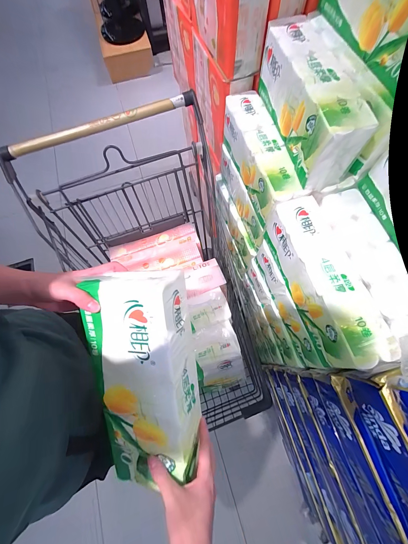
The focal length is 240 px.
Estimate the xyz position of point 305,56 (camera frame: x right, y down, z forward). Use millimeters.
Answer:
(197, -418, 461)

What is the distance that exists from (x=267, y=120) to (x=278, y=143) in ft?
0.276

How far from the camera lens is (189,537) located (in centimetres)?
29.5

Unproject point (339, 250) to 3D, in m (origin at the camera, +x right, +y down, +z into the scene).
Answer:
(0.275, -0.044, 0.481)

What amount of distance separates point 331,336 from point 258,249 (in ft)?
1.140

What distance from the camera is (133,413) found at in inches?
14.33

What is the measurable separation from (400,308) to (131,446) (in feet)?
1.713

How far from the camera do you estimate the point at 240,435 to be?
1178 mm

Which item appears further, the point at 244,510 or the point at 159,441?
the point at 244,510

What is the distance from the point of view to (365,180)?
0.499 m

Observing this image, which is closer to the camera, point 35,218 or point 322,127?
point 322,127

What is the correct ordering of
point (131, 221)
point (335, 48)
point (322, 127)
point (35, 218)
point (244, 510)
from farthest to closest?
point (244, 510) > point (131, 221) > point (35, 218) > point (335, 48) > point (322, 127)

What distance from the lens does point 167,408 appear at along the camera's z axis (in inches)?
13.38

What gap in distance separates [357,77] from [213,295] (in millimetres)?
525

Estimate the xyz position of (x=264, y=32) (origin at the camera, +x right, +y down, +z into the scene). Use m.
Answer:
(0.134, -0.529, 0.524)

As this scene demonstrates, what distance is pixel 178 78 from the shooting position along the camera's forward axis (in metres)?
0.981

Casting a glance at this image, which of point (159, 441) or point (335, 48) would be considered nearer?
point (159, 441)

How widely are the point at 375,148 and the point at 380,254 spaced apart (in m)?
0.204

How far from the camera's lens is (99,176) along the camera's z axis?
2.019 ft

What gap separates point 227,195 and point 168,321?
26.02 inches

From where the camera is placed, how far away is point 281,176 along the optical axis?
1.755 feet

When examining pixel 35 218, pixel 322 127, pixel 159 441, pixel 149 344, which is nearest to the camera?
pixel 149 344

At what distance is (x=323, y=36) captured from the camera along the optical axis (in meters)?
0.484
